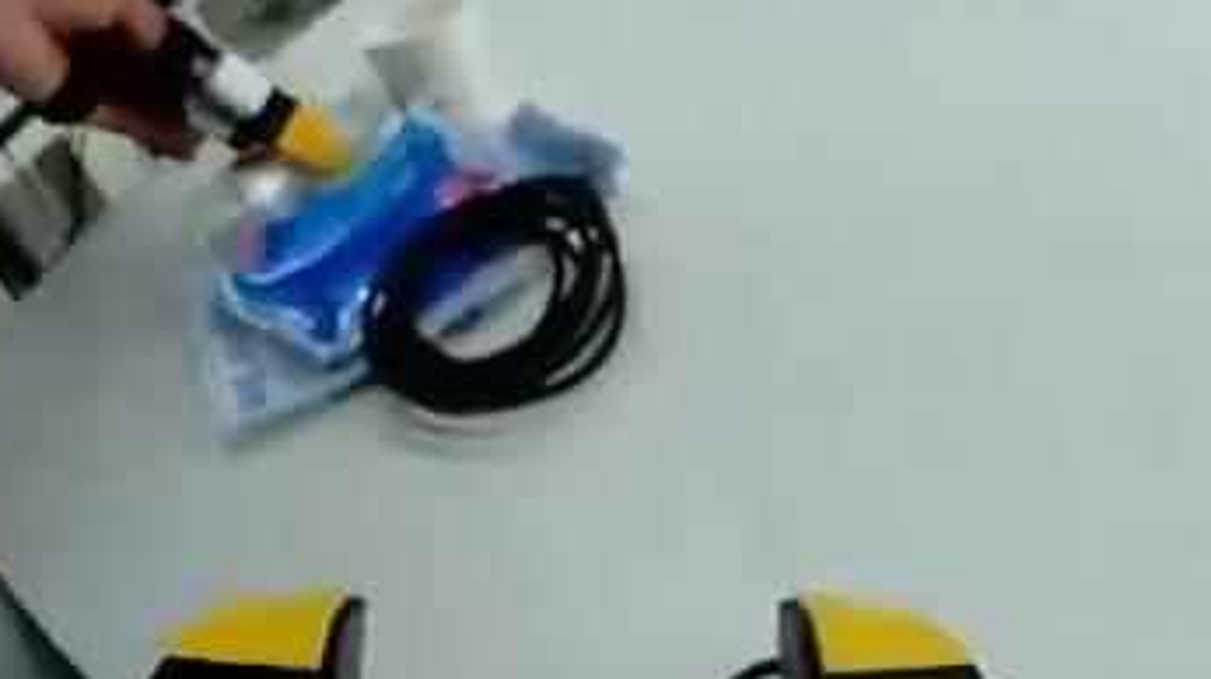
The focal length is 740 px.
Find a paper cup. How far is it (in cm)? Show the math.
Position in the image: (428, 50)
Edge pixels: (376, 76), (482, 54)
Span in pixels = √((482 - 376)² + (76 - 54)²) = 108 px
Actual span ≈ 5.9 cm
Distance = focal length × actual span / span in pixels = 740 × 5.9 / 108 = 40.4 cm
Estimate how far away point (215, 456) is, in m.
0.295
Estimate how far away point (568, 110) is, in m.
0.427
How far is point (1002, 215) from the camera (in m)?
0.252
